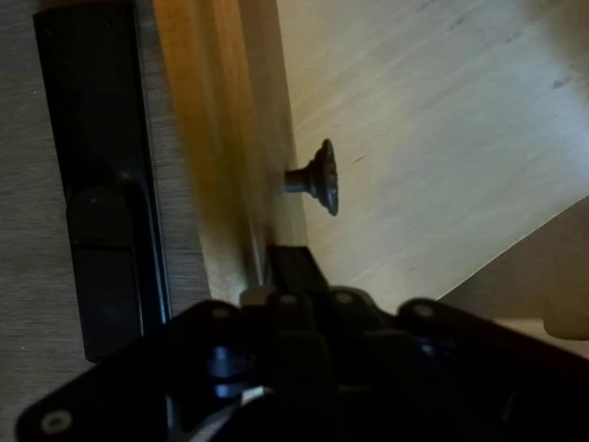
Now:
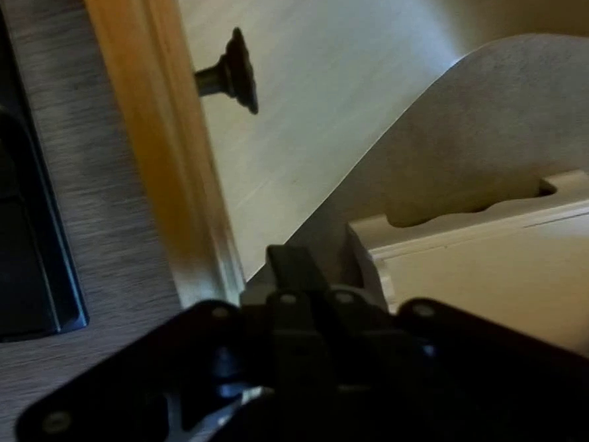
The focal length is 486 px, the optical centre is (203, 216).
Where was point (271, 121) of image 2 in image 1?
[393, 207]
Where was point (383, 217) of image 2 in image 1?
[539, 322]
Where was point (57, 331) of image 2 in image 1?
hidden
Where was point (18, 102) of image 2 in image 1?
[144, 173]
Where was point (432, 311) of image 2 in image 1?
on the gripper
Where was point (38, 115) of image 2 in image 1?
[160, 184]
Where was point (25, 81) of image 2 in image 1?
[155, 156]
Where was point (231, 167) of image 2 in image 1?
[348, 243]
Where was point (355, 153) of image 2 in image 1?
[488, 251]
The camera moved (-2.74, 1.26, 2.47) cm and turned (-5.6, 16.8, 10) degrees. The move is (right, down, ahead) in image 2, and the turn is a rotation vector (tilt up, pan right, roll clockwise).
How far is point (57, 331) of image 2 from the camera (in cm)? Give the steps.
Match in image 1: hidden, so can't triangulate
Estimated depth ≈ 21.8 cm
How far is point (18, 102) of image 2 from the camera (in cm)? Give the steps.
Match in image 1: (144, 173)
Lens distortion: small
Without the rotation = (144, 173) rotated by (5.6, -16.8, -10) degrees = (-24, 144)
Disparity in x = -24 - 18 = -42 px
Pixels from centre = -24 - 203 = -227 px
Depth = (focal length * move right - pixels from centre * move ahead) / disparity = (486 * (-2.74) - (-227) * 2.47) / (-42) = (-1331.64 - (-560.69)) / (-42) = -770.95 / (-42) = 18.4 cm
